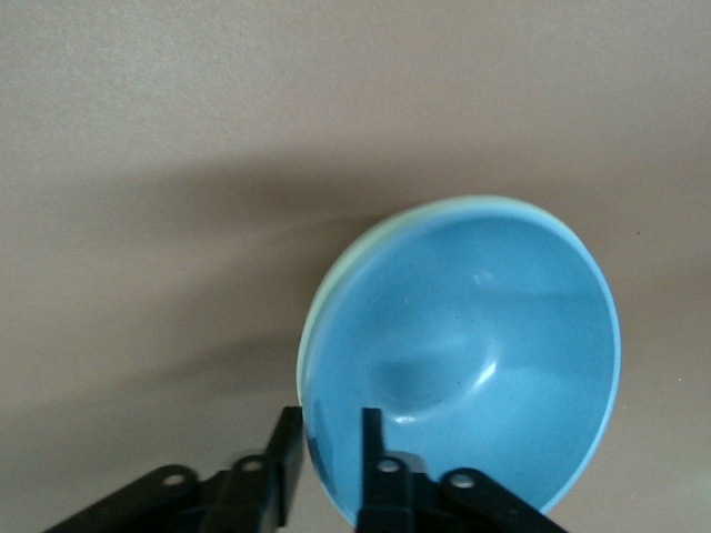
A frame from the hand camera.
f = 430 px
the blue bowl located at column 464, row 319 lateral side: right
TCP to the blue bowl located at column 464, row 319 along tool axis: 2 in
